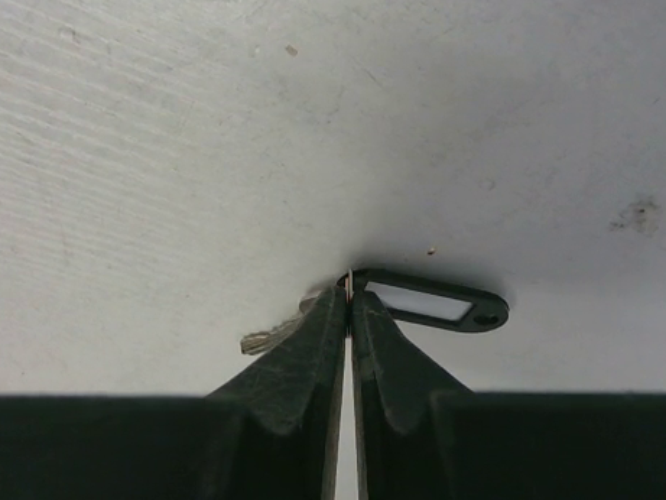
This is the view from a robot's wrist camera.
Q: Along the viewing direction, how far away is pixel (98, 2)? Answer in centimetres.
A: Approx. 10.9 centimetres.
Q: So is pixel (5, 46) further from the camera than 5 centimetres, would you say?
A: Yes.
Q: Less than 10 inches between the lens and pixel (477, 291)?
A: Yes.
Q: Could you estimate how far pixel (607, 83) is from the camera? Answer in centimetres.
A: Approx. 11.1 centimetres.
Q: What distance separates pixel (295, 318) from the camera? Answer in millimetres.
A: Approx. 175 millimetres.
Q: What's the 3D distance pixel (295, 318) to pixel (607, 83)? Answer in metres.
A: Approx. 0.107 metres.
